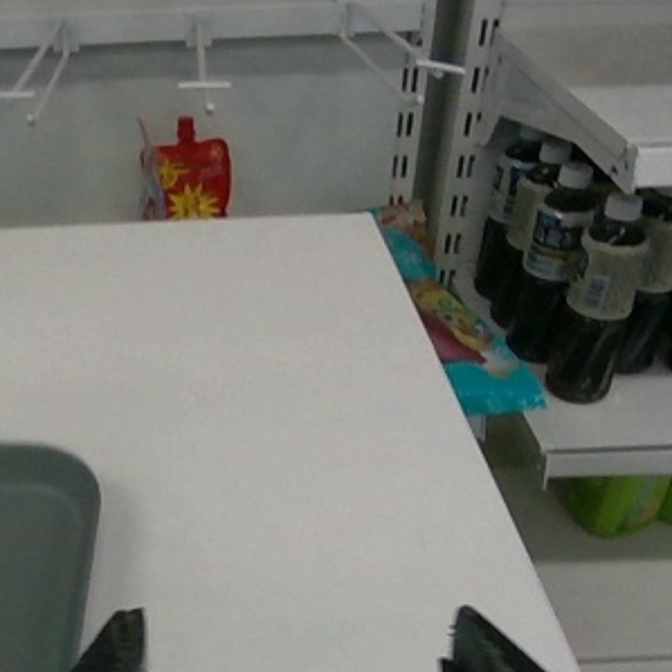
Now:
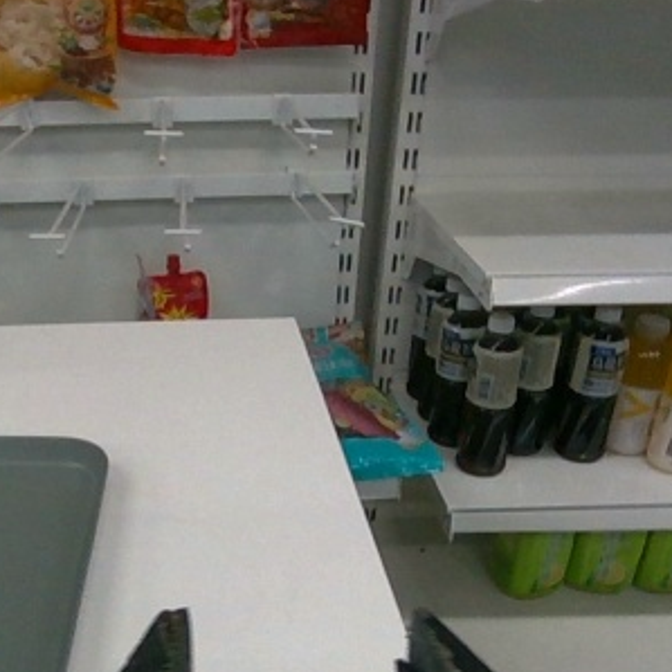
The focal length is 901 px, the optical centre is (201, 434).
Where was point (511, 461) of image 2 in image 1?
[616, 383]
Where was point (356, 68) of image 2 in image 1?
out of view
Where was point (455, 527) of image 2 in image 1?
[549, 471]
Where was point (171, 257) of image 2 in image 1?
[184, 120]
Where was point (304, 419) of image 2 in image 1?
[405, 388]
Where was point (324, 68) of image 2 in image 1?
out of view
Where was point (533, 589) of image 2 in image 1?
[621, 527]
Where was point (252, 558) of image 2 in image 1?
out of view
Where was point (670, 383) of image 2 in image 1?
out of view
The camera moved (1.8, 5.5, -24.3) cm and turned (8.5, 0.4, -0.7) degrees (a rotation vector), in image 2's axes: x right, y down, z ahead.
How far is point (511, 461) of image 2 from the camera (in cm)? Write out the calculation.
Match in image 1: (616, 383)
Lens distortion: small
Without the rotation = (616, 383) rotated by (-8.5, -0.4, 0.7) degrees = (609, 522)
Disparity in x = 609 - 511 = 98 px
Pixels from centre = 609 - 201 = 408 px
Depth = (focal length * move right - pixels from centre * move ahead) / disparity = (901 * 1.8 - 408 * (-24.3)) / 98 = (1621.8 - (-9914.4)) / 98 = 11536.2 / 98 = 117.7 cm
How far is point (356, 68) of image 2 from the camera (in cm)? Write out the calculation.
Match in image 1: out of view, so can't triangulate
Depth ≈ 114.3 cm
